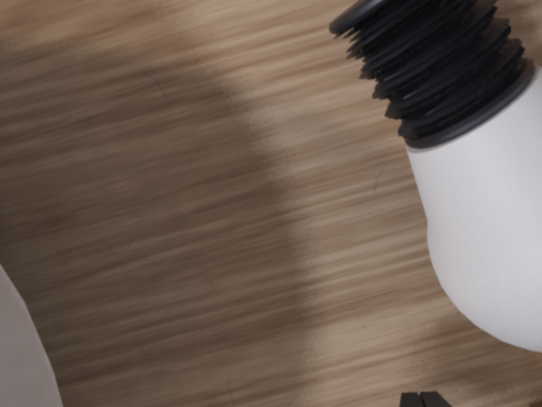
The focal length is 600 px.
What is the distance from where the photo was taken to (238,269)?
137 mm

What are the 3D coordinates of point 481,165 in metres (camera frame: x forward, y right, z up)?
(0.092, 0.033, 0.006)

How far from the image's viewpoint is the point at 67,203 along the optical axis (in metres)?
0.134

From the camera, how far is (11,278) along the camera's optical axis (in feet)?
0.458

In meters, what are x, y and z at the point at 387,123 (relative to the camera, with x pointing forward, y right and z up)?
(0.127, 0.025, 0.017)

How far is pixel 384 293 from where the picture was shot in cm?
13.8

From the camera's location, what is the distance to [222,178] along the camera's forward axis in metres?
0.131

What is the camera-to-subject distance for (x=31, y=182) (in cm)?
13.3

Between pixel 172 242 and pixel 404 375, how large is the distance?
0.210 feet

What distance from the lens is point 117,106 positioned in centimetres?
12.8

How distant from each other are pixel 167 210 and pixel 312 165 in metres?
0.034

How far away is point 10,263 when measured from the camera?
13.9 cm
